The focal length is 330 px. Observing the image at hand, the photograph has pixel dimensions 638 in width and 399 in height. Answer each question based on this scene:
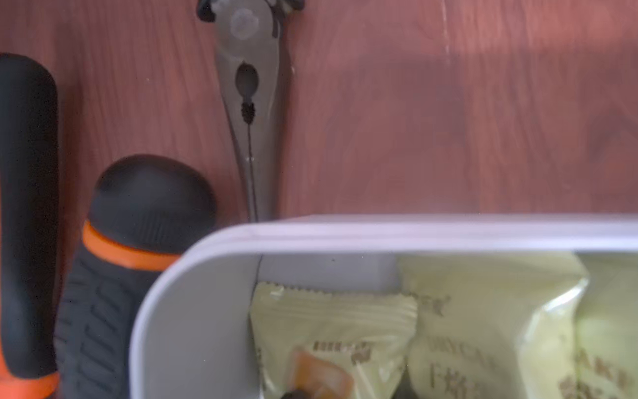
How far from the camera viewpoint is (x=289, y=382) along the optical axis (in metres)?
0.082

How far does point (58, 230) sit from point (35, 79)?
5.3 centimetres

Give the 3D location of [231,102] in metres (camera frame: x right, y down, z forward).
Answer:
(-0.027, -0.029, 0.110)

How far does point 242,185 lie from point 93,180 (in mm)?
64

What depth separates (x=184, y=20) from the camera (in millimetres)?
125

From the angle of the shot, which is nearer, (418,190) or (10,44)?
(418,190)

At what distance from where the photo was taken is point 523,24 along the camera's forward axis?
0.098 metres

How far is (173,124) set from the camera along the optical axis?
126 millimetres

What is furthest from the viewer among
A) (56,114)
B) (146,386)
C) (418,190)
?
(56,114)

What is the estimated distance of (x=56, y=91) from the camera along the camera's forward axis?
0.127 metres

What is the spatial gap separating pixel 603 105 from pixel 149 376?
133 millimetres

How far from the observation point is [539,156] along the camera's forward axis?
9.6cm

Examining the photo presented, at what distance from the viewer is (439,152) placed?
10.4 centimetres

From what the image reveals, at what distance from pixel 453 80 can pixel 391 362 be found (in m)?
0.081

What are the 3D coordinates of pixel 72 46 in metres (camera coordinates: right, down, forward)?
(-0.092, -0.054, 0.136)

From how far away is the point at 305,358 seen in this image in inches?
3.16

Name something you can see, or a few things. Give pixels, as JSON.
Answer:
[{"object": "pale yellow cookie", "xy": [334, 330]}]

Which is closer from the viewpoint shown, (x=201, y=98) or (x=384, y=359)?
(x=384, y=359)
